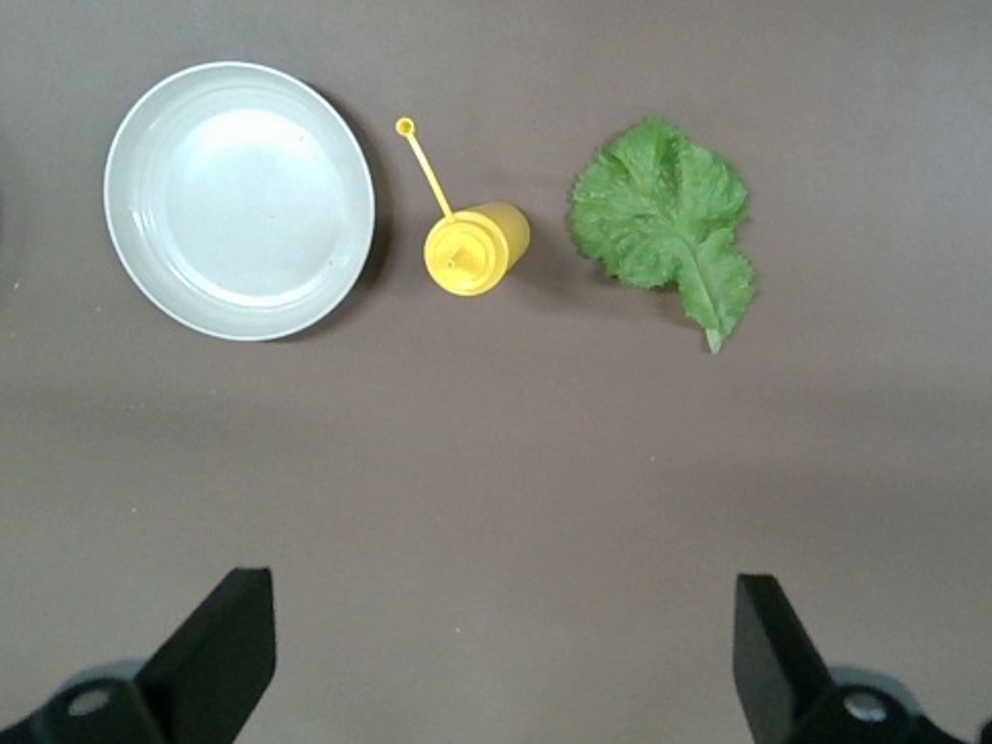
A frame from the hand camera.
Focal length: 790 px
[request] in the image, relative to the green lettuce leaf near (660,204), is the yellow squeeze bottle near (473,245) left or right?
[reply] left
[request] Looking at the gripper camera image, is the green lettuce leaf near (660,204) wider than 24 centimeters?
[reply] no
